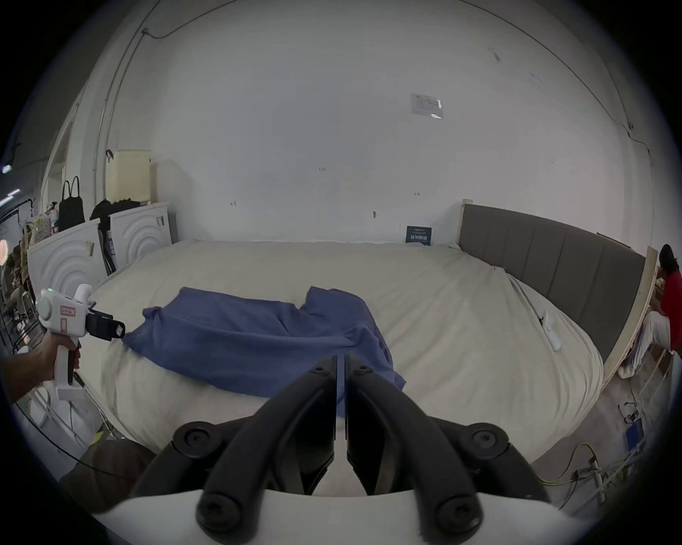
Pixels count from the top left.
Tell me whether point (243, 354) is closer to the camera than point (383, 306). Return a boolean.
=> True
At what distance from the camera does point (360, 179) appear in millimeters?
=> 1175 mm
Less than 2000 mm from the camera: is that where point (508, 273) is? Return a boolean.
=> True
depth from camera for point (283, 287)
I need it in millimeters.
=> 619 mm
how far away is point (302, 230) from the camera in this shot
I need it in millimeters.
=> 1304 mm
From this vantage point, how far off is point (315, 200) in millimeters?
=> 1233 mm
How far would I have to move to get from point (283, 287) to point (302, 230) in a straight line in millimeters?
=> 764 mm
How much distance lies between point (508, 273) and point (315, 200), point to point in millimeters?
=> 1147 mm
